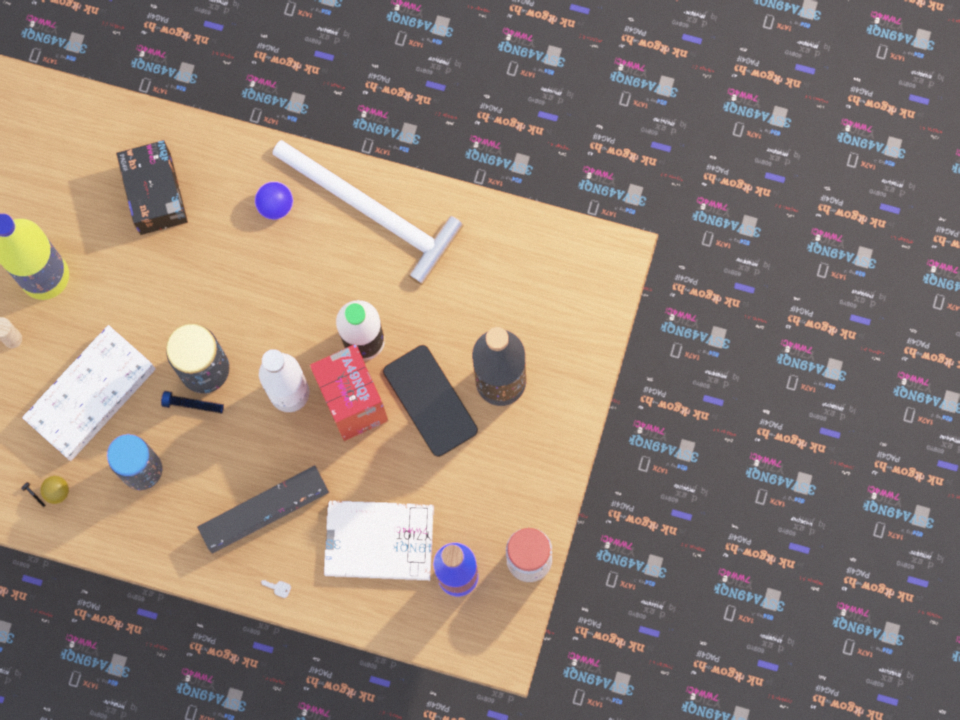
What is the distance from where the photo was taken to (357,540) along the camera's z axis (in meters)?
3.732

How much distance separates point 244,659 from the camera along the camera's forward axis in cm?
433.2

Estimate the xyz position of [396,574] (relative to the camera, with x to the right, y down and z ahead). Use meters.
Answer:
(-0.122, 0.314, 3.720)

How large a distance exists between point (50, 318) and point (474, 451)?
672mm

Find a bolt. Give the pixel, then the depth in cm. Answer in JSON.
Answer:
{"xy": [190, 403], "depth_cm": 378.3}

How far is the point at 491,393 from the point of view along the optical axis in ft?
12.155

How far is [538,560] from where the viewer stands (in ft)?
11.864

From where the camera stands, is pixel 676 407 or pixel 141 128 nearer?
pixel 141 128

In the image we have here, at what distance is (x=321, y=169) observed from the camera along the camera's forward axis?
3848 mm

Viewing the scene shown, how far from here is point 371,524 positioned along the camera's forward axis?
3737 mm

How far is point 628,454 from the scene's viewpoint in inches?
172.77

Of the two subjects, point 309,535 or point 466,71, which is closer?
point 309,535

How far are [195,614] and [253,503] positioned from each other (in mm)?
685

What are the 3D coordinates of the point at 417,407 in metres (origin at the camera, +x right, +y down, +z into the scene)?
(-0.093, 0.071, 3.783)

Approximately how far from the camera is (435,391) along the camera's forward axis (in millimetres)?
3788

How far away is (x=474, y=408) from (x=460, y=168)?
824 millimetres

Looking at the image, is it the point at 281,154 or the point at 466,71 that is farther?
the point at 466,71

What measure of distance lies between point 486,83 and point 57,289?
103.8 centimetres
